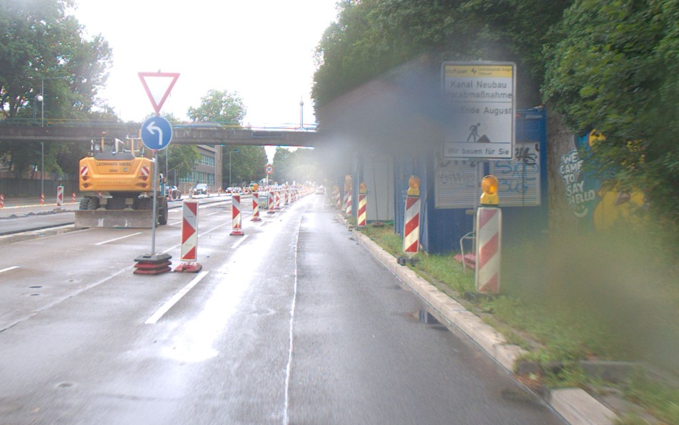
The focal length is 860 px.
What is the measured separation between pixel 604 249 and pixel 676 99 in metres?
2.62

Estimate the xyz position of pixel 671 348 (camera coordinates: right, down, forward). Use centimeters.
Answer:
(288, 113, 766)

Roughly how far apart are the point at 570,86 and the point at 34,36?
6426 cm

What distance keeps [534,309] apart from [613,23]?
6566mm

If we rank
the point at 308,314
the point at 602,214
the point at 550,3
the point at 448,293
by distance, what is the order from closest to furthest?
1. the point at 308,314
2. the point at 448,293
3. the point at 602,214
4. the point at 550,3

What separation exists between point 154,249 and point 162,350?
12.4m

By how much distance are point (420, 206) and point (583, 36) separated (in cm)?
456

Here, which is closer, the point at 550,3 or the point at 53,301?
the point at 53,301

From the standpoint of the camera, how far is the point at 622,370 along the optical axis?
273 inches

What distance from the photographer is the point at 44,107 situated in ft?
256

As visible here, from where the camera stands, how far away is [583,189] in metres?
23.2

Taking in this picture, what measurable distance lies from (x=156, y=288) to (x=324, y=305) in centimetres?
290

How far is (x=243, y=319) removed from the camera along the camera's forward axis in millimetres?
10266

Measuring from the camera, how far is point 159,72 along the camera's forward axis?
15336 mm

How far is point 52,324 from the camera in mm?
9507

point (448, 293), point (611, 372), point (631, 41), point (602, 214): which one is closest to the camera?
point (611, 372)

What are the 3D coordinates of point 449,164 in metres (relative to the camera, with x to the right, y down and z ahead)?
(2.20, -0.91, 17.31)

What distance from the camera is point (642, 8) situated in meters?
14.0

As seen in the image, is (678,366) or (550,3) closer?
(678,366)

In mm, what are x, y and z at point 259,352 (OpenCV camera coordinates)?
(-750, 1245, 8119)

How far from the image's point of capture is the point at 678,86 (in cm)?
1329

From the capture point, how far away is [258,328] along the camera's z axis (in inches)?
376

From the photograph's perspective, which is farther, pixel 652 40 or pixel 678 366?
pixel 652 40
